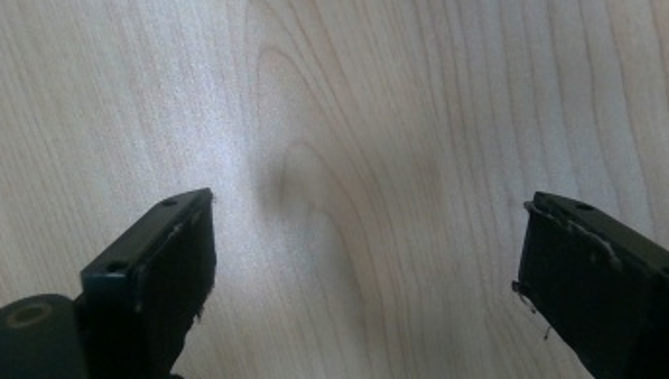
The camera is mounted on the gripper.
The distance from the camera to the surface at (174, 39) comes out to 128 millimeters.
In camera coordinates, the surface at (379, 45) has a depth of 127 millimeters.
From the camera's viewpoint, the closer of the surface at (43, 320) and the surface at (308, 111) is the surface at (43, 320).
